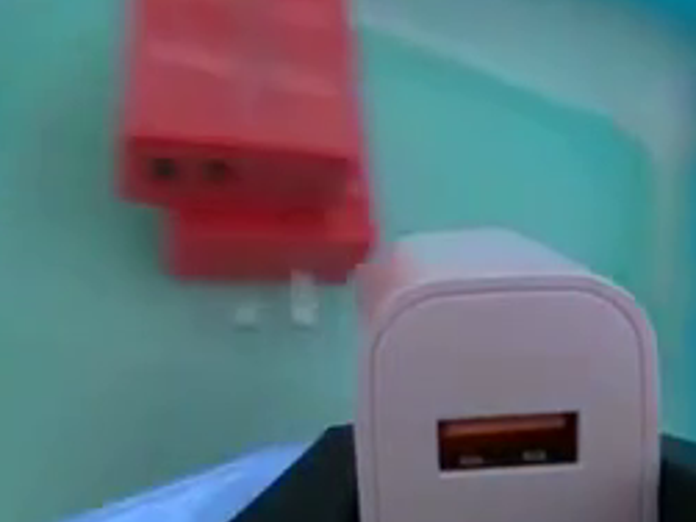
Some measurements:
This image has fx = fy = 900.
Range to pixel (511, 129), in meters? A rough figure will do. 0.26m
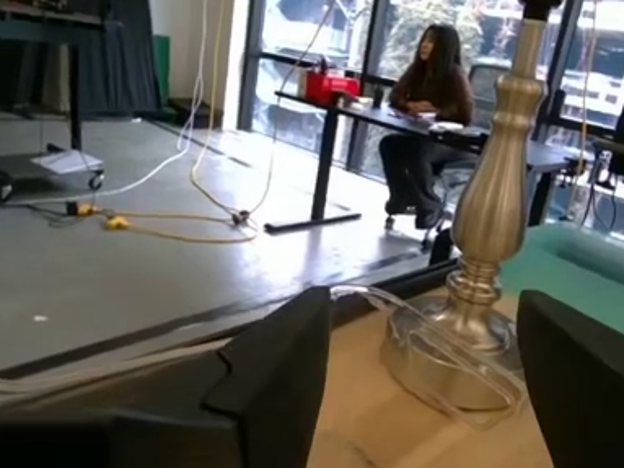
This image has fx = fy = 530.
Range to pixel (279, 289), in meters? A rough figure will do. 2.42m
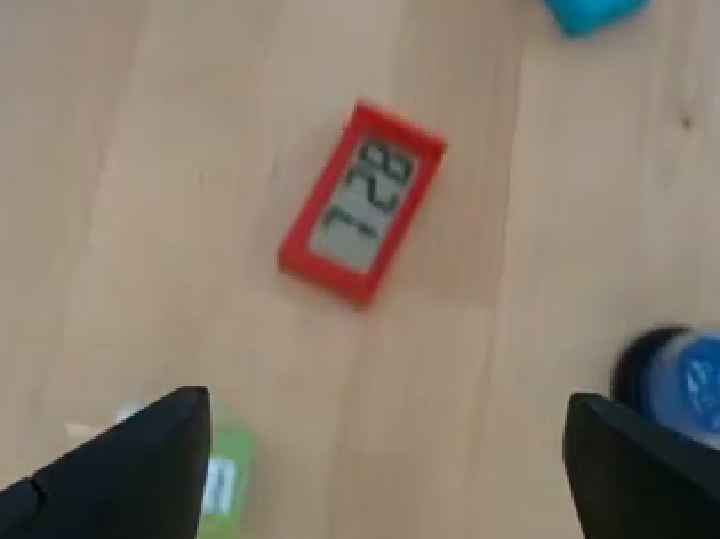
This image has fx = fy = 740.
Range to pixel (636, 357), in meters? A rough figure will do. 0.25m
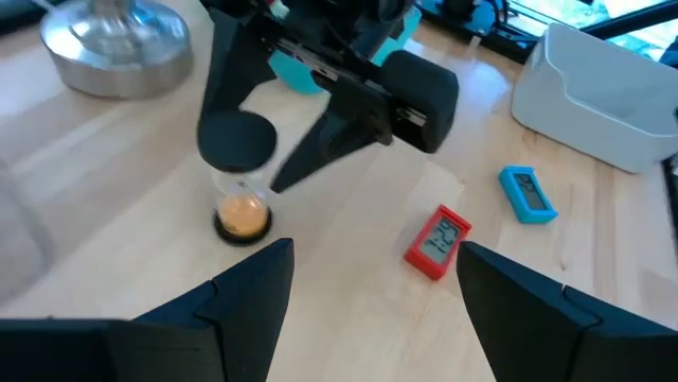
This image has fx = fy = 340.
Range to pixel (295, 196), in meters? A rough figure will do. 0.30m
